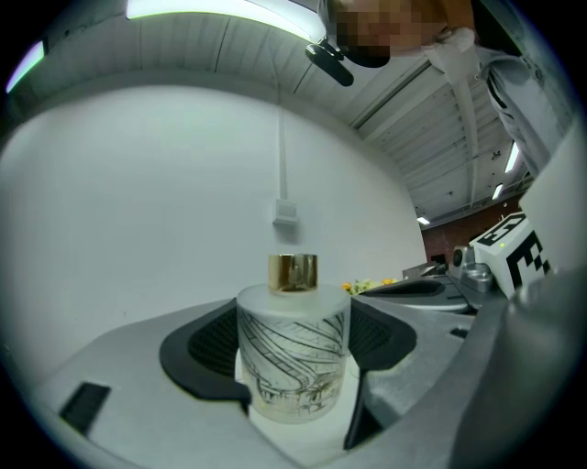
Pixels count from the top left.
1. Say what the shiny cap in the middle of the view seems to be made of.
gold-coloured metal, or plastic with a metallic finish
2. Estimate the distance from the camera to the point at (353, 269). (in centimeters) Reply in plain English.
Somewhere near 62.1 centimeters.
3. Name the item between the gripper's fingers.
a frosted glass bottle with a gold cap
4. Give me the range from the camera to the gold cap at (292, 273). (in centimeters) Reply in plain English.
Roughly 7.2 centimeters from the viewpoint.
5. How much distance lies between the gold cap at (292, 273) and the small bottle at (294, 357), point to point (centimeters)? Reply in plain English.
Close to 4.5 centimeters.
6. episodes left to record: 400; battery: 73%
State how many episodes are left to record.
400 episodes
7. Tell me if the small bottle at (294, 357) is beyond 4.4 centimeters from the camera. (Y/N)
Y.
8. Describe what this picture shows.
A wide-angle view from a gripper shows a patterned frosted bottle with a gold cap between black fingers, with a white wall behind and a person partly visible at the upper right.
